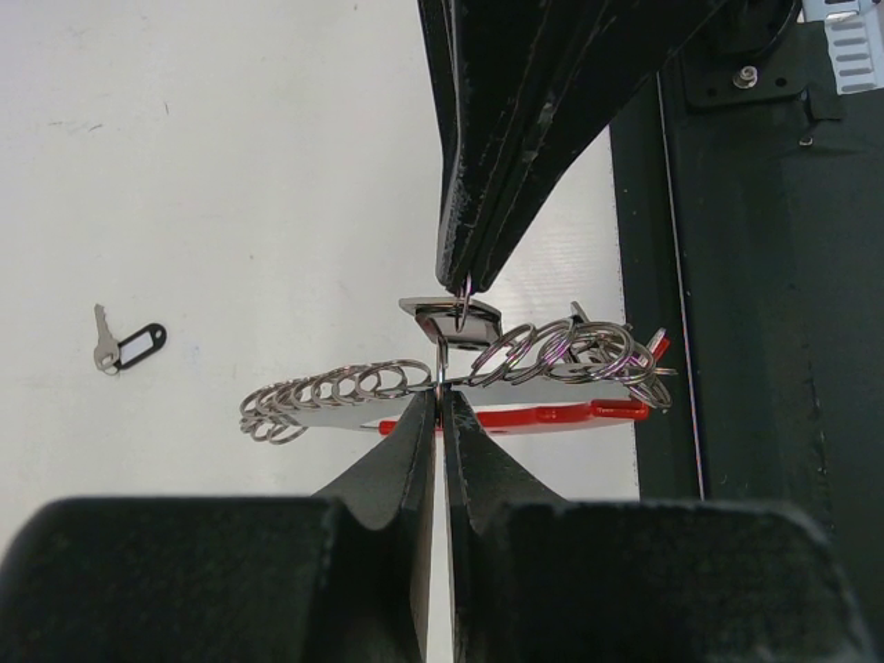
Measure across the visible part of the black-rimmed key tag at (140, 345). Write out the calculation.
Physical size ~ 4.1 cm
Endpoints: (119, 358), (165, 330)
Size in the image = sqrt((165 - 119)**2 + (358 - 330)**2) = 54 px
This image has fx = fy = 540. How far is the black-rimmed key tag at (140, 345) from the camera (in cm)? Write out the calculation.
Depth = focal length * physical size / size in the image = 540 * 4.1 / 54 = 41.0 cm
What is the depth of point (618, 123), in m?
0.365
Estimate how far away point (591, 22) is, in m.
0.076
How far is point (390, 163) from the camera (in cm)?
38.9
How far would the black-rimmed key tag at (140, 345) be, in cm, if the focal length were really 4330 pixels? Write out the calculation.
Depth = focal length * physical size / size in the image = 4330 * 4.1 / 54 = 328.8 cm
